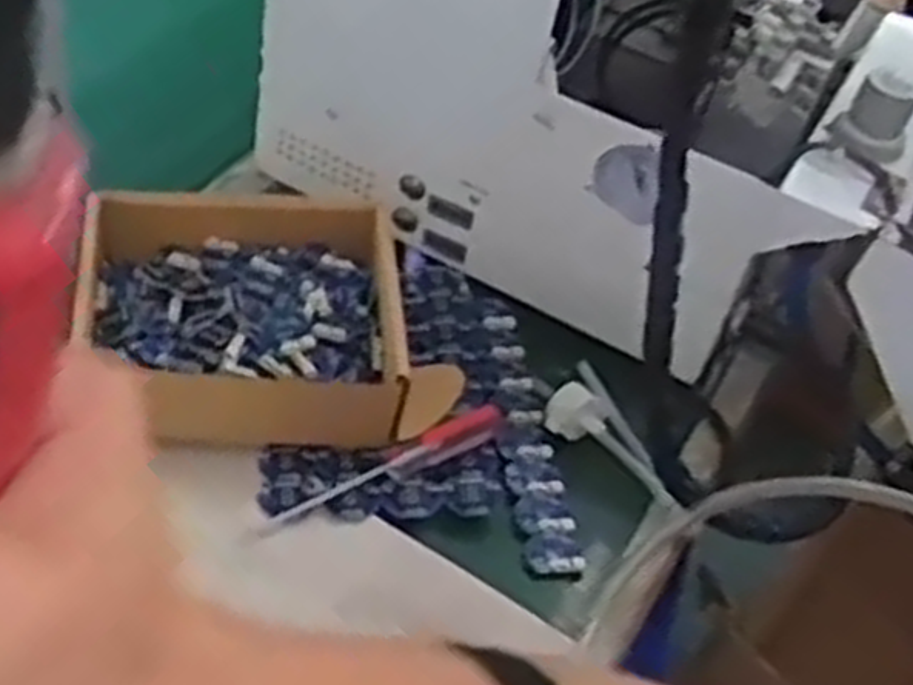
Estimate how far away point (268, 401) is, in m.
0.63
